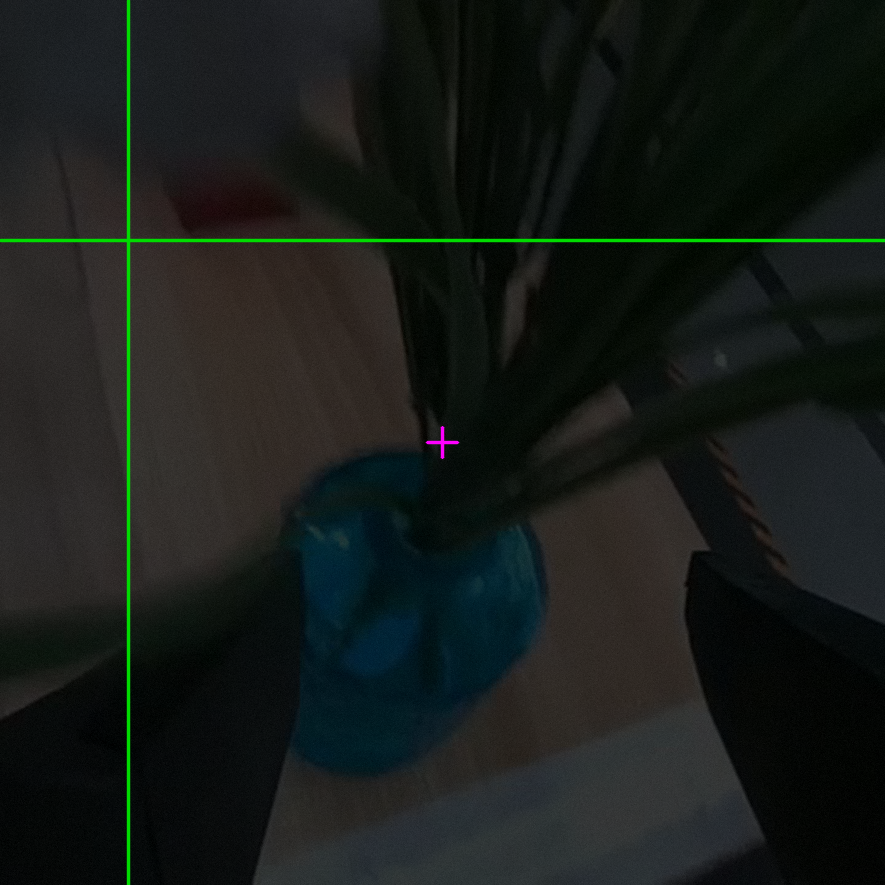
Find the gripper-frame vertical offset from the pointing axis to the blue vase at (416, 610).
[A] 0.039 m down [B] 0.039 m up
[A]
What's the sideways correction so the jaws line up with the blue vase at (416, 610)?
0.014 m to the left
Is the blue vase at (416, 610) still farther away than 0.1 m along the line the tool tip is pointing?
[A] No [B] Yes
[A]
